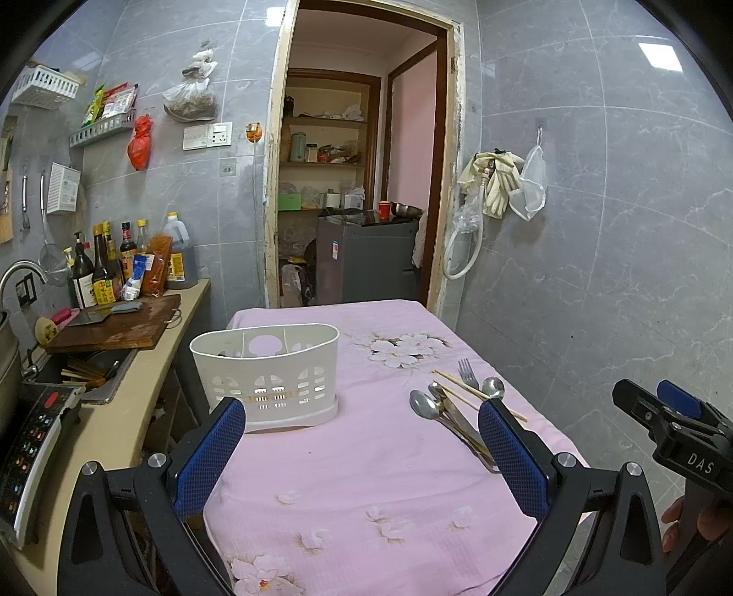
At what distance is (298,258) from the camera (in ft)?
6.755

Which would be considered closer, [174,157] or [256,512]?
[256,512]

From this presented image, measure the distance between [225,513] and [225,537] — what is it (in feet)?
0.103

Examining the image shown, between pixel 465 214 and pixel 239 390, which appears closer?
pixel 239 390

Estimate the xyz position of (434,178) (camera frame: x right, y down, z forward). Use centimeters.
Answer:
(31.8, -62.2, 110.7)

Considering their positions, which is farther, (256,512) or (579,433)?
(579,433)

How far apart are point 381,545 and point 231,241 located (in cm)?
94.3

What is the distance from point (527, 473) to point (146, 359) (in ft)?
1.987

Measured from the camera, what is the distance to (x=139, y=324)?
49.8cm

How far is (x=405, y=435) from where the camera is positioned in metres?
0.359

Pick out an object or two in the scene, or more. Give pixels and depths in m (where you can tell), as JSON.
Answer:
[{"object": "induction cooker", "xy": [27, 440]}, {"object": "pink tablecloth", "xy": [366, 463], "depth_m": 0.313}, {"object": "cutting board", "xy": [117, 323]}, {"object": "kitchen counter", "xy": [105, 412]}, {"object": "open doorway", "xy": [362, 183], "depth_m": 2.154}, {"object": "white slotted utensil holder", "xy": [265, 371], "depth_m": 0.306}]

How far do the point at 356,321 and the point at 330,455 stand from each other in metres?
0.382

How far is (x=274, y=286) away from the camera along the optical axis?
39.40 inches

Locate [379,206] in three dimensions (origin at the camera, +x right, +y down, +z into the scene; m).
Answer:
(0.095, -0.638, 1.516)

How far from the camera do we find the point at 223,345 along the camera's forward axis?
13.43 inches

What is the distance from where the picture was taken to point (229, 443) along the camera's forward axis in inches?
3.49

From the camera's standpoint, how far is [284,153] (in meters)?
1.839

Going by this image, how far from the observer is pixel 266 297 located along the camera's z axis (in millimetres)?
1003
